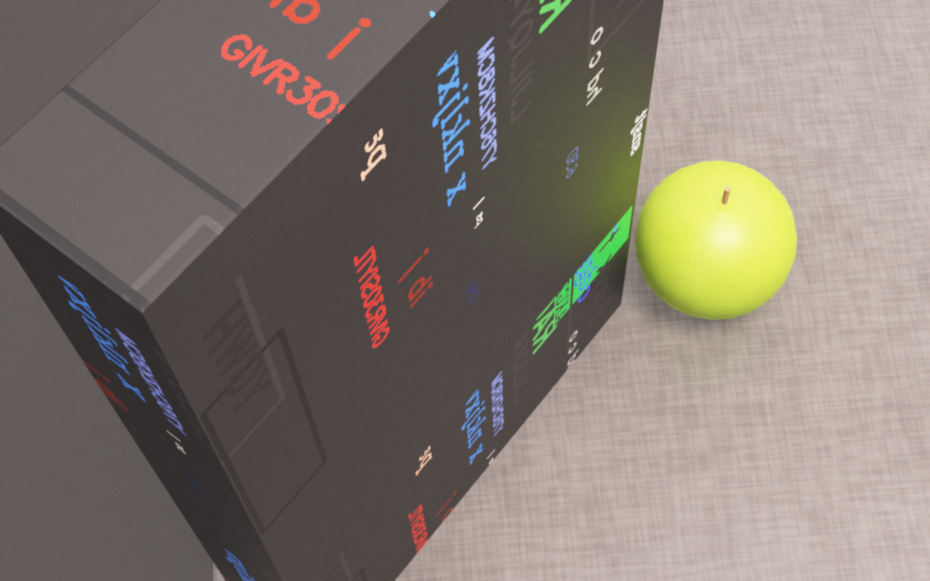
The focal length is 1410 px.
which is nearer, point (746, 284) or point (662, 38)
Answer:
point (746, 284)
Quick one: depth of point (606, 294) (mm)?
Answer:
576 mm
For this image, determine the depth of point (25, 143). (in mm)
Answer:
295 mm
Is the camera more than 300 mm away from point (737, 249)?
Answer:
yes
Need to know if point (476, 468) is further from the camera than point (6, 469).
Answer:
no
I'm wondering how far point (476, 468) is from point (746, 284). (in mm)
Answer:
130 mm
